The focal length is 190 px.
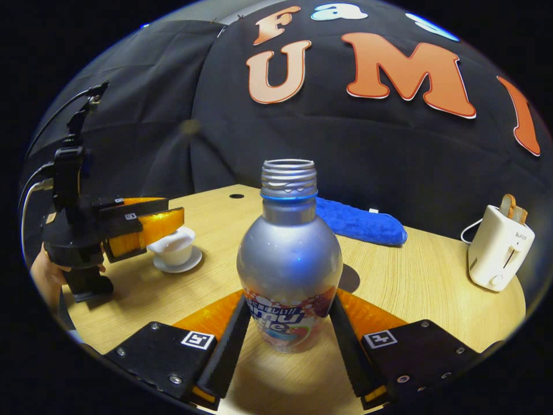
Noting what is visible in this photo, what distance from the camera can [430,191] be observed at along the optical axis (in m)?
0.37

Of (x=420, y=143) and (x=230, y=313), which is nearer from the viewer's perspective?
(x=230, y=313)

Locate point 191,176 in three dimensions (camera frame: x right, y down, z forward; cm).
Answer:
(-46.7, -19.2, 92.6)

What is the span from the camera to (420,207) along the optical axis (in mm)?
409

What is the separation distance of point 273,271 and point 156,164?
3.008ft

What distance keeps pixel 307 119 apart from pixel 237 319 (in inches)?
22.51

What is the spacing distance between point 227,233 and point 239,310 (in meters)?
0.31

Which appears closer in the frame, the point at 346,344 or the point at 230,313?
the point at 346,344

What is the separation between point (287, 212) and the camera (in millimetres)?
87

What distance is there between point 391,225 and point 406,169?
0.17 meters

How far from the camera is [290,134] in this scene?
0.56m

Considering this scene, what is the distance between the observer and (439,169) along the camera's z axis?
1.075ft

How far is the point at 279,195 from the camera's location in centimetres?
8.4

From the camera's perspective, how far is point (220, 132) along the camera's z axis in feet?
2.47

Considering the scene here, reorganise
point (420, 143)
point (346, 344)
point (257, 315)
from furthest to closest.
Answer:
point (420, 143), point (257, 315), point (346, 344)

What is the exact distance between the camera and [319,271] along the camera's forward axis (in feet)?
0.28

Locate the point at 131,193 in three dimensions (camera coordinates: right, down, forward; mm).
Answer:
(-720, -81, 700)

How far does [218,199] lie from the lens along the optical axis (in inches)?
25.45

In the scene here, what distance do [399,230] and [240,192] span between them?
58.6 cm

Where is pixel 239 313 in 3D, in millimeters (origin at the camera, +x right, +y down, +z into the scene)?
(-26, 81, 105)

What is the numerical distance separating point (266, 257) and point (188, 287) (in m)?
0.22

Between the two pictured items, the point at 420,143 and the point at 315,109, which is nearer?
the point at 420,143

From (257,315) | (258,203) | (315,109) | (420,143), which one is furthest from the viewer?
(258,203)
